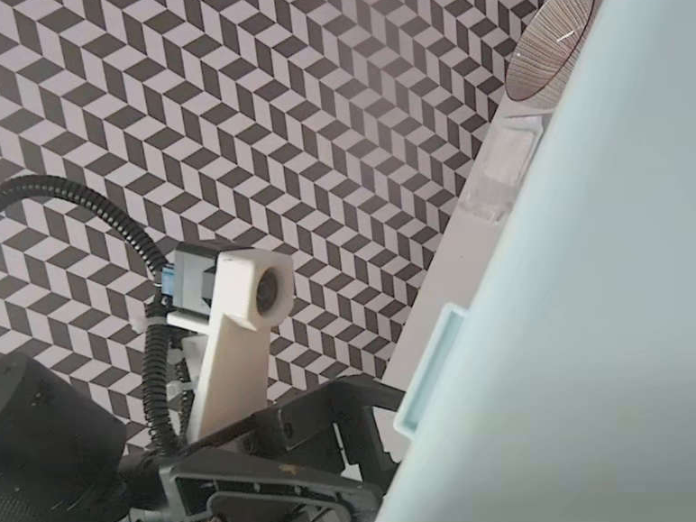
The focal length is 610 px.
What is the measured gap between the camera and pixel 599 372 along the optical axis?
0.092 metres

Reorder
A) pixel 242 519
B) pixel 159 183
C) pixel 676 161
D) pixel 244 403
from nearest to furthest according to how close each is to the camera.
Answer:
pixel 676 161 < pixel 242 519 < pixel 244 403 < pixel 159 183

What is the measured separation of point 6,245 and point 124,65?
0.201m

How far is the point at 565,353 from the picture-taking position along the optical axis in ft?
0.304

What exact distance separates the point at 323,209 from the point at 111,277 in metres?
0.243

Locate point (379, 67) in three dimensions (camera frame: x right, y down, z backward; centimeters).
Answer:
(4.3, -20.5, -73.2)

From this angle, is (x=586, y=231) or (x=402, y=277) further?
(x=402, y=277)

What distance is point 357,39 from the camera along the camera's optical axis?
72.0cm

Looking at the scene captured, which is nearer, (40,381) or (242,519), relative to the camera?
(242,519)

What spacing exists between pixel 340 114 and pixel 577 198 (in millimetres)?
653

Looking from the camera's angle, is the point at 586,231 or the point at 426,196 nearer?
the point at 586,231

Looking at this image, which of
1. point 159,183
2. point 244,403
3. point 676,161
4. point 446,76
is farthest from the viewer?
point 446,76

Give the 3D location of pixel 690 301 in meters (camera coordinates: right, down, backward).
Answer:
(0.053, 0.006, -0.090)

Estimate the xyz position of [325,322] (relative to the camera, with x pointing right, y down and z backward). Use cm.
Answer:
(-2.2, 7.6, -75.1)

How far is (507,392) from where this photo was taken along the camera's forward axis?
9.4cm

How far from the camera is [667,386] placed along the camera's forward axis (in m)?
0.091

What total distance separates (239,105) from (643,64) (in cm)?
63.1

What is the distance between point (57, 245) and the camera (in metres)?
0.628

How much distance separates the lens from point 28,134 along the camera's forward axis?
2.045 feet

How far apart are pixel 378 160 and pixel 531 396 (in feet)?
2.186

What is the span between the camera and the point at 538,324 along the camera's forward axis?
93 millimetres

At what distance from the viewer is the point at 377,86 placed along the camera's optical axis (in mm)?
735
